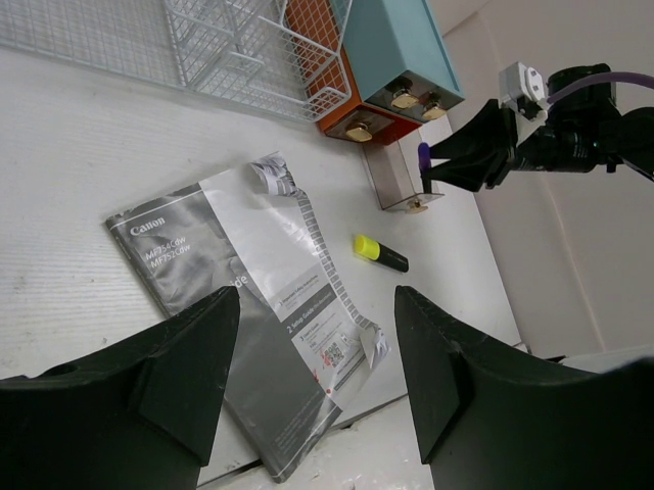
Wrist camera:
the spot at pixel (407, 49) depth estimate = 47.3 cm
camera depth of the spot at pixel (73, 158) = 30.8 cm
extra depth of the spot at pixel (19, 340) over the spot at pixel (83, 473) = 18.6 cm
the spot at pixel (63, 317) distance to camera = 26.9 cm
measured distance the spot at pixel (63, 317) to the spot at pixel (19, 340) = 2.7 cm
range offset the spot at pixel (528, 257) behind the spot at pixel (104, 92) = 48.1 cm
